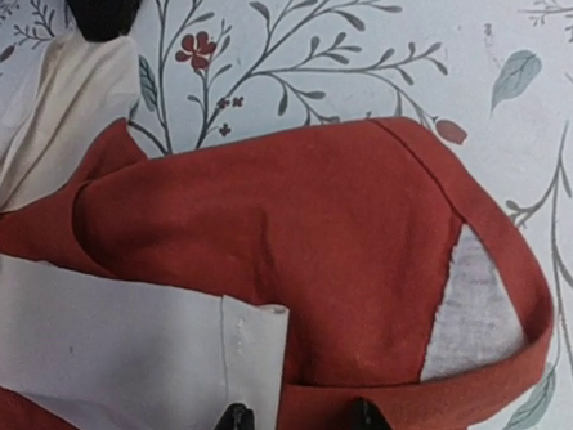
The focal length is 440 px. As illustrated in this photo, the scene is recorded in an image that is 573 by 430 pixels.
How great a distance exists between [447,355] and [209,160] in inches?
3.02

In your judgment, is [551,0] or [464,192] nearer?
[464,192]

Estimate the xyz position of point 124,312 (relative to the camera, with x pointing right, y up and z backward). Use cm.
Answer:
(-4.0, -2.4, -10.2)

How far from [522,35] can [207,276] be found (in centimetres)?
13.4

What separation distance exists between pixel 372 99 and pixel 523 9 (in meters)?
0.07

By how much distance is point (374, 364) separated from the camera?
0.298ft

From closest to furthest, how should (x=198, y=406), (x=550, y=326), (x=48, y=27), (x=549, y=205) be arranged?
(x=550, y=326) → (x=198, y=406) → (x=549, y=205) → (x=48, y=27)

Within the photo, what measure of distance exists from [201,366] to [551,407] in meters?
0.11

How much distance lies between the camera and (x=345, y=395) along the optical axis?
0.308 ft

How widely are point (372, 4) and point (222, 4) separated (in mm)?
55

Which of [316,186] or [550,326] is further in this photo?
[316,186]

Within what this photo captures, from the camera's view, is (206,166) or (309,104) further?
(309,104)

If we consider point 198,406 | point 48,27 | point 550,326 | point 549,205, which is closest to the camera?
point 550,326

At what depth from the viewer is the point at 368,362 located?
0.09m

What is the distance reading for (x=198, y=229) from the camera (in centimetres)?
11.3

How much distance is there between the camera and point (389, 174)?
10.4cm

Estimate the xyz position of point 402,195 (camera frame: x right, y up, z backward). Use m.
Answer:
(0.027, 0.005, -0.100)

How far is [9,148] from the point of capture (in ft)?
0.44

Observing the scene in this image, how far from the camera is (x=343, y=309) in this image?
9.6cm

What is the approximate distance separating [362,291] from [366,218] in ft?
0.06

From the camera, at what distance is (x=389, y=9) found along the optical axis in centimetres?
14.0

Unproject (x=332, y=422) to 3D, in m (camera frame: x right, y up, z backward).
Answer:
(0.011, -0.050, -0.097)

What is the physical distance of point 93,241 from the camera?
114 mm
